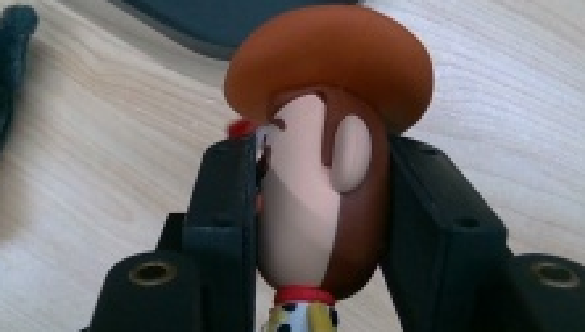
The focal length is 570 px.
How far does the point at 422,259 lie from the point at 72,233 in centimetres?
25.7

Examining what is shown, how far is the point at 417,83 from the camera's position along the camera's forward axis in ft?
0.355

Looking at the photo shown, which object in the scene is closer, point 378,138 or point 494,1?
point 378,138

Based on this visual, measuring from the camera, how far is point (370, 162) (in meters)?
0.097

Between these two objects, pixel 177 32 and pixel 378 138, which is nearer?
pixel 378 138

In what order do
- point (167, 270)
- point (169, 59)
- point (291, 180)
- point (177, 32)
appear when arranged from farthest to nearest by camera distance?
point (169, 59) → point (177, 32) → point (291, 180) → point (167, 270)

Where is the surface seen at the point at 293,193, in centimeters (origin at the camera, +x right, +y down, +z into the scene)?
(0.0, 0.5, 9.4)

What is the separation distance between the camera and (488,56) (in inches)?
12.60

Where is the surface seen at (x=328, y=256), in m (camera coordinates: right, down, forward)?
(0.006, 0.015, 0.092)

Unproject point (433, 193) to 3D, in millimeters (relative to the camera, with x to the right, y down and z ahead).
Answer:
(21, 4, 87)

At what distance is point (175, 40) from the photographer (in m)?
0.306

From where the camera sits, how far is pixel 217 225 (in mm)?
79

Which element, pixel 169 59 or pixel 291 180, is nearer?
pixel 291 180

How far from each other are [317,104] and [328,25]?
0.044 ft

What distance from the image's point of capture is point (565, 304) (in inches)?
2.68

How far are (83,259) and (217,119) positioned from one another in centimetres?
10.3

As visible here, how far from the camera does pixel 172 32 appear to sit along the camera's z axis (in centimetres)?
29.6

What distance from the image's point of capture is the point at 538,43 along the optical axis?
32.2 centimetres

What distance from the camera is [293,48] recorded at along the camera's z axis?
0.100m

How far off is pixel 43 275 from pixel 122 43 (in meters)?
0.132

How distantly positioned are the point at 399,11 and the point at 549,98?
0.096m

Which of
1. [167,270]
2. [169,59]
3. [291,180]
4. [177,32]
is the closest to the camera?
[167,270]

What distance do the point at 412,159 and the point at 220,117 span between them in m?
0.220
